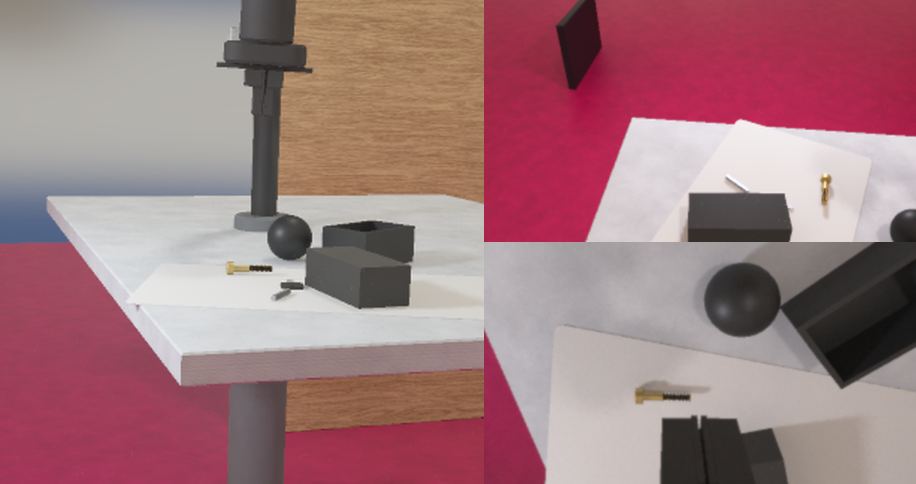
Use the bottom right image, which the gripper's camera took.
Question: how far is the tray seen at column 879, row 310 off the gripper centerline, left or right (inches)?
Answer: 7 in right

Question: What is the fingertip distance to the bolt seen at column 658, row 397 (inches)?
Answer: 8 in

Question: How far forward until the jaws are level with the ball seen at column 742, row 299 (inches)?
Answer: 5 in

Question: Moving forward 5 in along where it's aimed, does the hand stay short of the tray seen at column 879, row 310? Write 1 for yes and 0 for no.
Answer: 1

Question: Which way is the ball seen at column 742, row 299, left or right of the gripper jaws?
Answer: right

